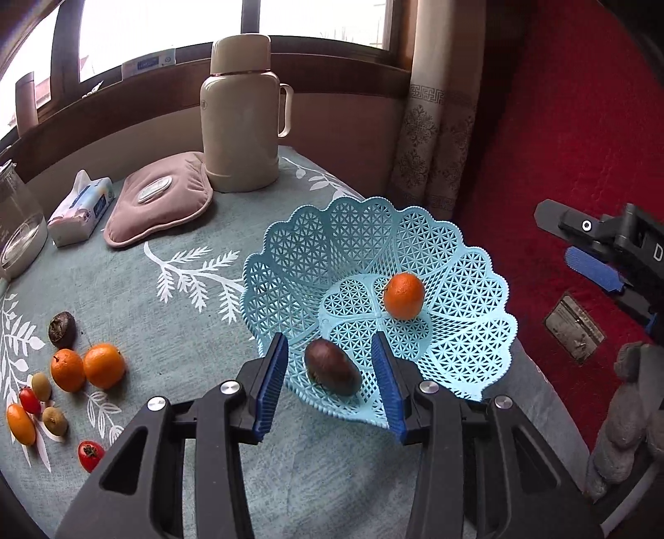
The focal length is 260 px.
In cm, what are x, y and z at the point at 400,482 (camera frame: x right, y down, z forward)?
(4.7, 13.8, 12.2)

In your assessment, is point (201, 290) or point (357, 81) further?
point (357, 81)

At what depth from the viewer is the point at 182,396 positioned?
0.502 feet

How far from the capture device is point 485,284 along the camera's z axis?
205mm

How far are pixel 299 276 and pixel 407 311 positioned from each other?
98 millimetres

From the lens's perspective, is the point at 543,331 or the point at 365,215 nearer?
the point at 365,215

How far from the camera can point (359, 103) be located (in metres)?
0.65

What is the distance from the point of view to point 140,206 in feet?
0.89

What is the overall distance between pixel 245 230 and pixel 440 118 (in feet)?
2.42

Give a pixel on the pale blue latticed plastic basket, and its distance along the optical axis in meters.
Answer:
[457,257], 0.235 meters

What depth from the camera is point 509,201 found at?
729 mm

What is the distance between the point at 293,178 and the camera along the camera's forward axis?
0.39 metres

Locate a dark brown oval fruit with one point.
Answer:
(332,367)

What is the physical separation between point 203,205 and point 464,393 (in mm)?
334

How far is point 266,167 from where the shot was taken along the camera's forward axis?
36.3cm

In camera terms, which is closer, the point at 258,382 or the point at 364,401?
the point at 258,382

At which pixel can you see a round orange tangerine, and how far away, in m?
[404, 296], 0.195 m

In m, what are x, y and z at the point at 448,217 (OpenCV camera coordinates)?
(0.462, -0.218, 0.902)

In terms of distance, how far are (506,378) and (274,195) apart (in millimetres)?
360

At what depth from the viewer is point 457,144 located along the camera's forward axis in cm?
72.1

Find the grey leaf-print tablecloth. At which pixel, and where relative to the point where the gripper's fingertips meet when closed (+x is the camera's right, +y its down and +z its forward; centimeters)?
(187,315), offset (-12.8, 0.3, 7.3)
